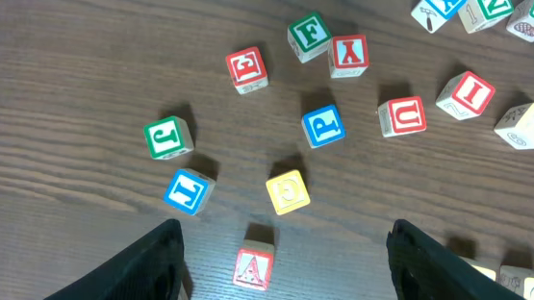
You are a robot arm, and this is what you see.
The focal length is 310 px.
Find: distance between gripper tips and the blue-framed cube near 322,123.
18.1cm
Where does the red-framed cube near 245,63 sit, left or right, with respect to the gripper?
Left
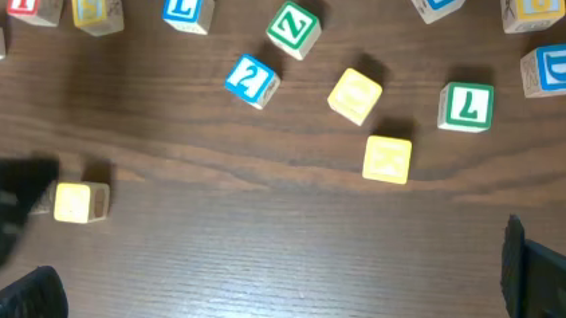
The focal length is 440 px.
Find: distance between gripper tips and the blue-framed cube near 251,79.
24.6cm
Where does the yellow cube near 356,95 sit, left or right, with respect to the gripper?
Right
